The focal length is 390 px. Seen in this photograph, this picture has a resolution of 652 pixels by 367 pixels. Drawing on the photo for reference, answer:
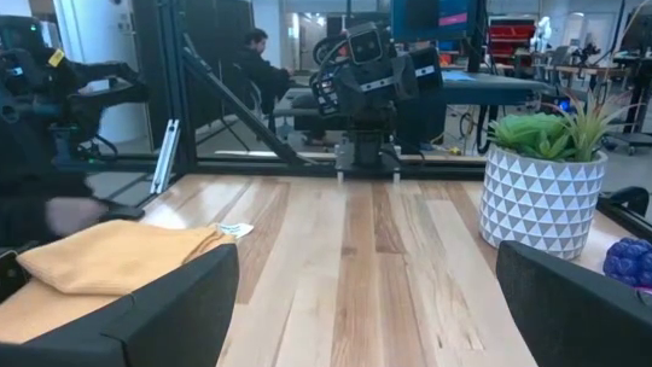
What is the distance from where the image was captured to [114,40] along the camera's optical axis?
375.7cm

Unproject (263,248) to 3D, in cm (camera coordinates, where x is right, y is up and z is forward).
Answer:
(-7.8, -8.2, 49.8)

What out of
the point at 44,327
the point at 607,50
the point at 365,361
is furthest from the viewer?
the point at 607,50

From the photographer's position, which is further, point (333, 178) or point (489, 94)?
point (489, 94)

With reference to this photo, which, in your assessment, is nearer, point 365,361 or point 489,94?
point 365,361

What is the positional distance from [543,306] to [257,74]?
3.879 metres

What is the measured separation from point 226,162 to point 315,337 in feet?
1.702

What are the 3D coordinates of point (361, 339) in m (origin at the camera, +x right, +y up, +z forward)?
(0.031, -0.137, 0.341)

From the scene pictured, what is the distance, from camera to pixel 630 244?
1.085ft

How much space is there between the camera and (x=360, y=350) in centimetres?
33.0

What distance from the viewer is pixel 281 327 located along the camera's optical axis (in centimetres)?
35.7

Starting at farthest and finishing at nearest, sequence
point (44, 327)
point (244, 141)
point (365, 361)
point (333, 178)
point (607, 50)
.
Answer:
point (607, 50) > point (244, 141) > point (333, 178) > point (44, 327) > point (365, 361)

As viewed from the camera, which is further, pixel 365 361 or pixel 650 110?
pixel 650 110

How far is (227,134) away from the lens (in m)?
0.892

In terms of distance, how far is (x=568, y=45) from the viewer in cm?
434.4

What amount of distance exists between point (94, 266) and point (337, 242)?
0.919ft

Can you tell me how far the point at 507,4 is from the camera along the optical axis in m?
4.472

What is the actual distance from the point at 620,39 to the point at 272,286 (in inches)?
200.42

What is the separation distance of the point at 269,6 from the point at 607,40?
3.633 metres

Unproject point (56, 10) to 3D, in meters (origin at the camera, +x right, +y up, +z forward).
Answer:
(-2.286, 1.467, 3.362)

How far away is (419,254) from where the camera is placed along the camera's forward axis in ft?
1.591

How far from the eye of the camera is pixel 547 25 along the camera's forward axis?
433.7 centimetres

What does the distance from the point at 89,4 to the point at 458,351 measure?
4.280 m
